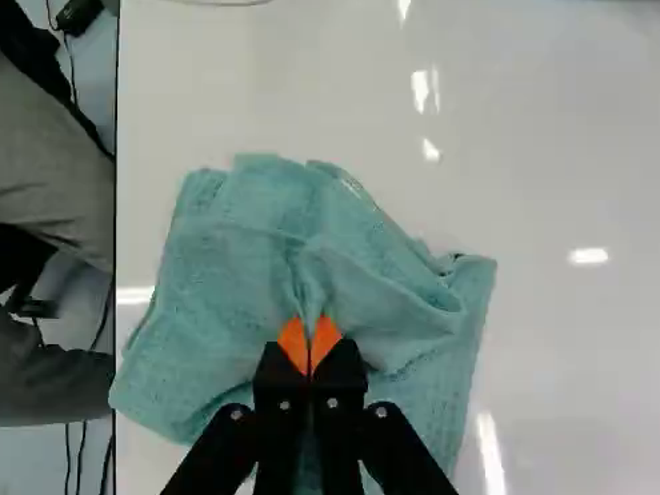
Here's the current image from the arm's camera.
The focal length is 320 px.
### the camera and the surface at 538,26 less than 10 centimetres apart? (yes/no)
no

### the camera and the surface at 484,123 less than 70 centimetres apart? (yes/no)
yes

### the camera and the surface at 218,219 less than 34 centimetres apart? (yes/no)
yes

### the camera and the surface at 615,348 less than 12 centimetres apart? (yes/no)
no

